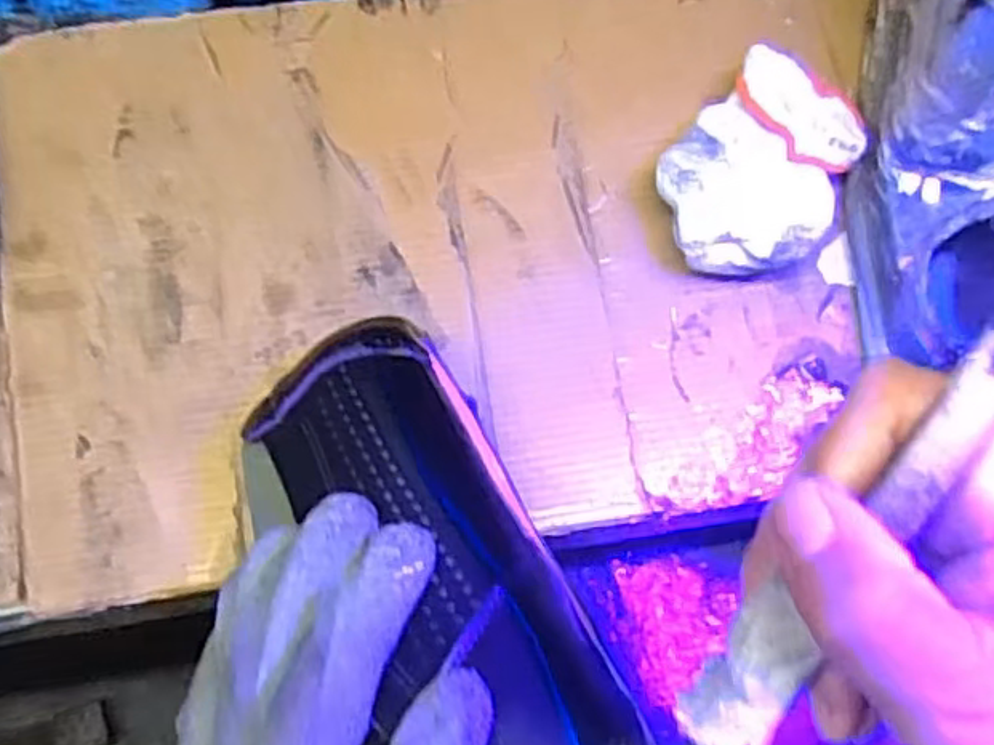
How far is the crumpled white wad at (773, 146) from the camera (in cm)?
35.9
